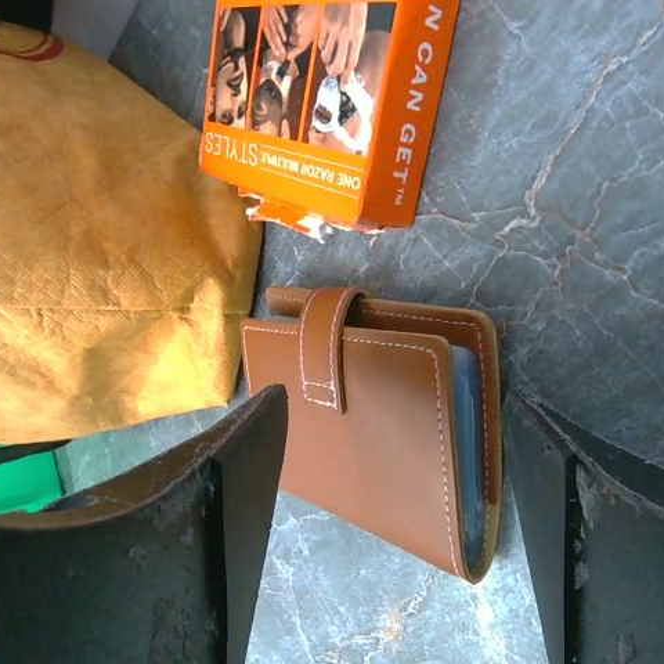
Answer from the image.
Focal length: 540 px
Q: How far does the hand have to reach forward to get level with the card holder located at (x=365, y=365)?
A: around 0.4 inches
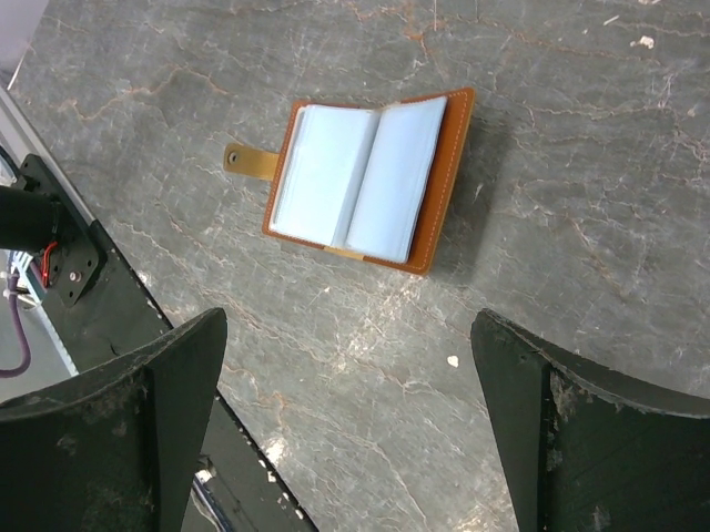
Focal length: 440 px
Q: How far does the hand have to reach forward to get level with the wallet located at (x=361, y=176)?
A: around 5.8 inches
